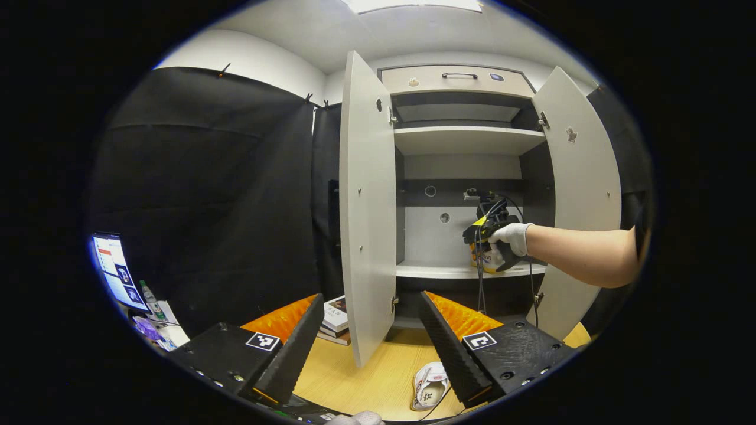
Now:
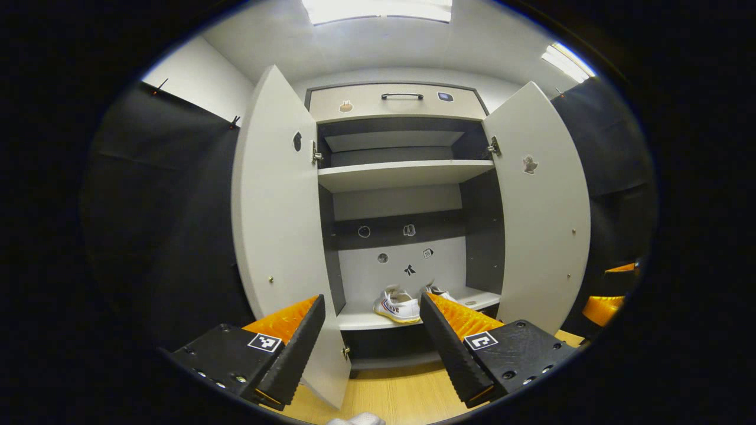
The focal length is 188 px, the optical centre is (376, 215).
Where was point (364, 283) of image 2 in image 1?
[425, 238]
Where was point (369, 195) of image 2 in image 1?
[437, 160]
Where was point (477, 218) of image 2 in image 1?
[533, 188]
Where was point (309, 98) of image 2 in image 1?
[381, 75]
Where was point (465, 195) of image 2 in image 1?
[524, 167]
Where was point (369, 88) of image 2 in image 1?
[431, 69]
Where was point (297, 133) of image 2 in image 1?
[378, 99]
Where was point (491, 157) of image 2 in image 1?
[542, 129]
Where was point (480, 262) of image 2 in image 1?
hidden
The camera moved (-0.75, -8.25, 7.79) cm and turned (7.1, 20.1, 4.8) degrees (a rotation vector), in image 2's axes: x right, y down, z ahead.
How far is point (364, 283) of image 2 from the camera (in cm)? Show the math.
Match in image 1: (425, 238)
Lens distortion: too large to triangulate
Estimated depth ≈ 64.4 cm
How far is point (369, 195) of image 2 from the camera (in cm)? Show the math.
Match in image 1: (437, 160)
Lens distortion: too large to triangulate
Estimated depth ≈ 66.5 cm
